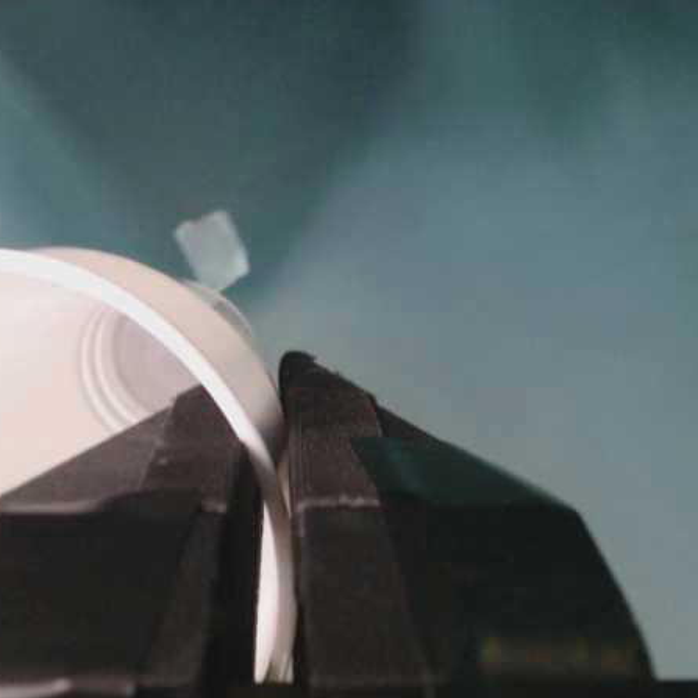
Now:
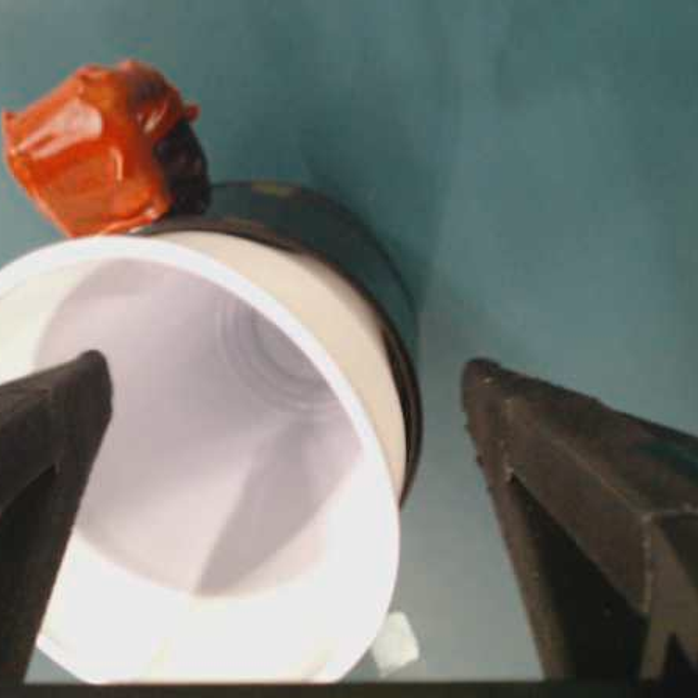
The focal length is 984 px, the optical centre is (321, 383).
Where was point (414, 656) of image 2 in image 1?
[244, 278]
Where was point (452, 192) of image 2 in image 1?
out of view
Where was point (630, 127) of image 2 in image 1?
out of view
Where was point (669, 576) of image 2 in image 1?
on the gripper
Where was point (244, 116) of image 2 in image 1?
out of view
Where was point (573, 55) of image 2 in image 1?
out of view
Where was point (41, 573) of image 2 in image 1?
on the gripper
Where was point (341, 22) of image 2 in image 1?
out of view
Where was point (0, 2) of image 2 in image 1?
out of view
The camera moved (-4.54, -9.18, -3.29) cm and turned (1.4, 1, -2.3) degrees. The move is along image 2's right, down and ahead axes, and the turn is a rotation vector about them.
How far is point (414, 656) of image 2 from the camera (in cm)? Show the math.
In image 1: (244, 278)
Lens distortion: small
Without the rotation = (244, 278) rotated by (-1.4, -1, 2.3) degrees = (231, 299)
Shift in y = 299 - 656 = -357 px
Pixels from centre = 299 - 383 = -84 px
Depth = (focal length * move down - pixels from centre * move ahead) / shift = (984 * (-9.18) - (-84) * (-3.29)) / (-357) = (-9033.12 - 276.36) / (-357) = -9309.48 / (-357) = 26.1 cm
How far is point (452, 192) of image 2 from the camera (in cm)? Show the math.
In image 1: out of view, so can't triangulate
Depth by eye ≈ 22.0 cm
